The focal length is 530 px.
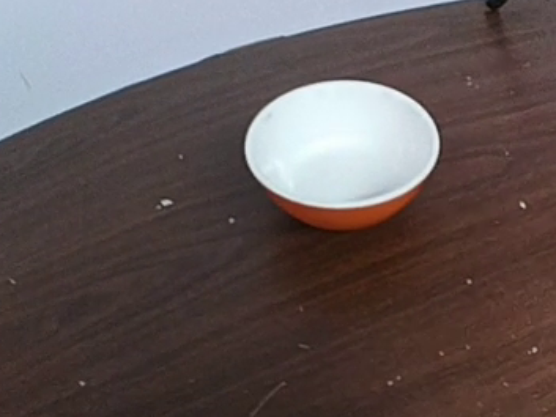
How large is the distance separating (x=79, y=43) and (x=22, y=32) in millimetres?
55

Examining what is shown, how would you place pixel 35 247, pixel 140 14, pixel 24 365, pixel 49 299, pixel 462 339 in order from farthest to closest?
pixel 140 14
pixel 35 247
pixel 49 299
pixel 24 365
pixel 462 339

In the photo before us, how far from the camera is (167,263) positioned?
34.3 centimetres

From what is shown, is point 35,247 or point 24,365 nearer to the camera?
point 24,365

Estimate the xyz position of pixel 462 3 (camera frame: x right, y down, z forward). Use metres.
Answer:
(0.196, -0.236, 0.544)

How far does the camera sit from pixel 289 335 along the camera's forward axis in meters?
0.296

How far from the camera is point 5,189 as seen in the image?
16.65 inches

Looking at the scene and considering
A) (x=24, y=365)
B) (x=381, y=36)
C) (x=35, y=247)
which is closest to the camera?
(x=24, y=365)

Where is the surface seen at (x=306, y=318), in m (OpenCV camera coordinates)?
(0.016, 0.064, 0.302)

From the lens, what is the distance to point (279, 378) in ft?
0.913

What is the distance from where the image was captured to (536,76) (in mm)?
439

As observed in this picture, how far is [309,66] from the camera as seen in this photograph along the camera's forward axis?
0.476 metres

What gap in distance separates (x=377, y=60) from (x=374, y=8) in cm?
9.9

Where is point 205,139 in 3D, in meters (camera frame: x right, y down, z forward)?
(-0.058, -0.056, 0.422)

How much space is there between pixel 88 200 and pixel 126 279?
91mm

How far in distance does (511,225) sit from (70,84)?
0.413 meters

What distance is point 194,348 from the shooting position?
0.298m

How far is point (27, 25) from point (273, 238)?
1.006 feet

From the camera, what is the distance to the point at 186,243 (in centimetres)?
35.2

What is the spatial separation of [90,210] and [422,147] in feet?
0.801

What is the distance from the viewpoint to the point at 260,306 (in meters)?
0.311

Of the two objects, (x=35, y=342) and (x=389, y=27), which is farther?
(x=389, y=27)
